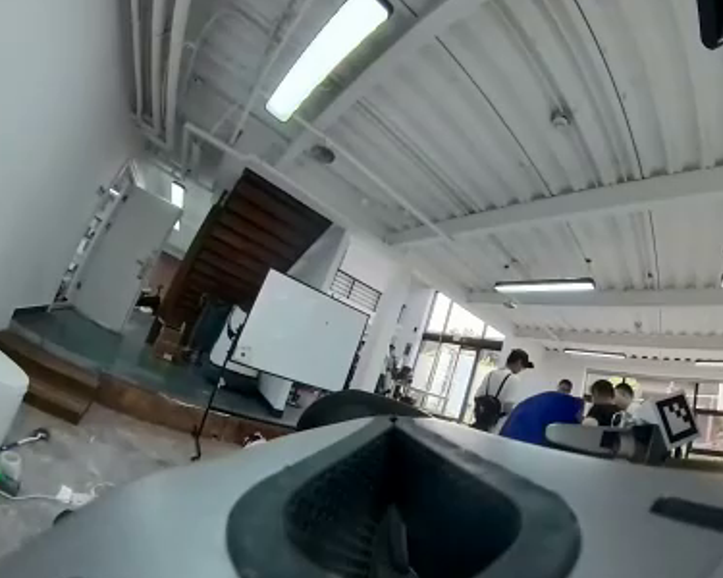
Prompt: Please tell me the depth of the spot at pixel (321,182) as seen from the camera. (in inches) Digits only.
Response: 119.7

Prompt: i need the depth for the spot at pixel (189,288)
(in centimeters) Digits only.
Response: 429.8

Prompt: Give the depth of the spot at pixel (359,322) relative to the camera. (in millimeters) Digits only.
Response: 3081

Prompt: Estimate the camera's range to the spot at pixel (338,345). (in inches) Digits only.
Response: 115.8

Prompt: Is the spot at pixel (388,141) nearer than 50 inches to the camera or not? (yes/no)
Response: no

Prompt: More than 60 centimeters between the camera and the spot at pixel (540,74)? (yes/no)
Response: yes

